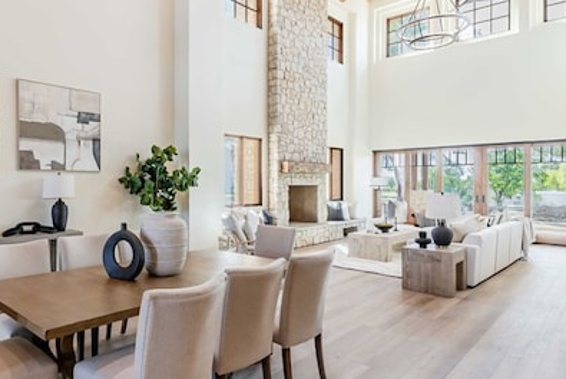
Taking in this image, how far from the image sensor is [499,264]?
632 centimetres

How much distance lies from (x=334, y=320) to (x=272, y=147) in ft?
15.7

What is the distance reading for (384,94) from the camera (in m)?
11.3

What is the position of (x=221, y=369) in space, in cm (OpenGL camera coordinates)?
(-32, -90, -205)

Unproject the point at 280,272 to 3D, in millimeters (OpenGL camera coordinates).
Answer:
(-32, -425, -2169)

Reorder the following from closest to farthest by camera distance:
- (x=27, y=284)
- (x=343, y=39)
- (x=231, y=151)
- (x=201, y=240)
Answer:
(x=27, y=284) → (x=201, y=240) → (x=231, y=151) → (x=343, y=39)

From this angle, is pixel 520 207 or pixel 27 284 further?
pixel 520 207

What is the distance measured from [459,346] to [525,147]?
23.8ft

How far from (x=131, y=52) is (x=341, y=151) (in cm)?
652

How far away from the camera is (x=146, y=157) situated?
581 cm

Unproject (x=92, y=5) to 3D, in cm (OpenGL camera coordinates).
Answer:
(-254, 245, -502)

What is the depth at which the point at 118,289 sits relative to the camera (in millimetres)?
2138

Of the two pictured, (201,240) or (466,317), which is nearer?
(466,317)

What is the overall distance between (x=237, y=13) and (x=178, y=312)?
7.26 m

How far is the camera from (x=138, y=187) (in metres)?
5.50

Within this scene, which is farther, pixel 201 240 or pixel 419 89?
pixel 419 89

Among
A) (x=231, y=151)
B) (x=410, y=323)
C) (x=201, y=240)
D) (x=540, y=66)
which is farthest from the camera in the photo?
(x=540, y=66)

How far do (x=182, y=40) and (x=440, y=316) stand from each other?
4.92 meters

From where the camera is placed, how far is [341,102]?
10736 millimetres

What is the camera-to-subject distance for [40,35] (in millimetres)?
4462

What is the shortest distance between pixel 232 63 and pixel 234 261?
543 centimetres

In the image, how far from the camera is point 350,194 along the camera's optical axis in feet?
35.9

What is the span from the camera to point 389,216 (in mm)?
9465
